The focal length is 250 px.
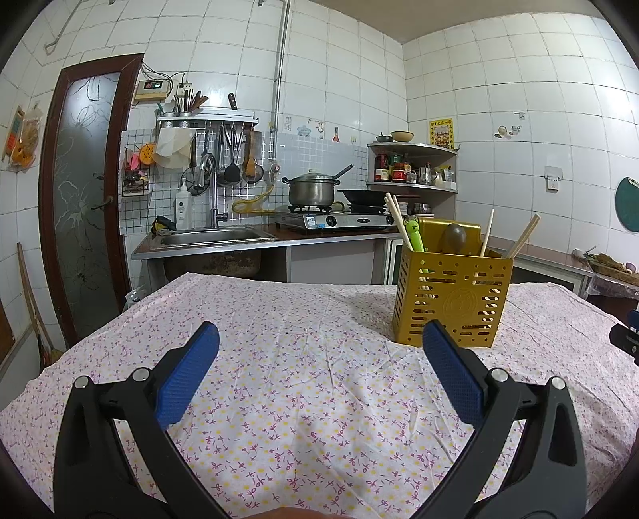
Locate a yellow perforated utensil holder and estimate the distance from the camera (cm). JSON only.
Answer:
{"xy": [453, 298], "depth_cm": 27.4}

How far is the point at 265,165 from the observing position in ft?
4.637

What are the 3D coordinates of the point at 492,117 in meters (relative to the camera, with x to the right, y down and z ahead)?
(1.324, -1.049, 1.317)

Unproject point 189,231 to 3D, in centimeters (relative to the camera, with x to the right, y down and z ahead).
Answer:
(-65.2, -11.7, 111.2)

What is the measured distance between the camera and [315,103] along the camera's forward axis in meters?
1.515

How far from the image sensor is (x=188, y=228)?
120.6cm

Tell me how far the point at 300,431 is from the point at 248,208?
1.356 m

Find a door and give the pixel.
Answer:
(86, 192)

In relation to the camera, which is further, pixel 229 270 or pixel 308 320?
pixel 229 270

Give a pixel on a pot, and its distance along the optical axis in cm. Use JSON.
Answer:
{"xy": [312, 192], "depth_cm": 121.9}

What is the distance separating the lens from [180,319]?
1.050ft

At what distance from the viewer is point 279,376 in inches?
9.27

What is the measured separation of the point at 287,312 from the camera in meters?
0.383

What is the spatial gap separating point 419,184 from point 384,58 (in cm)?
134.5

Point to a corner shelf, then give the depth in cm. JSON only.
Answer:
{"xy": [413, 164], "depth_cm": 190.2}

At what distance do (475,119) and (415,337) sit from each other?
78.67 inches

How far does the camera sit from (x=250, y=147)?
4.260 ft

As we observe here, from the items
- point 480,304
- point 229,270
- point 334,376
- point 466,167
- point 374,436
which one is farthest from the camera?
point 466,167

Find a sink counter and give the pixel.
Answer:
(216,238)

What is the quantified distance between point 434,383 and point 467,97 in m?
2.188

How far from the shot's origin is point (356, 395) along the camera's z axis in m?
0.214

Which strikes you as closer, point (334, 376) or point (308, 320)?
point (334, 376)
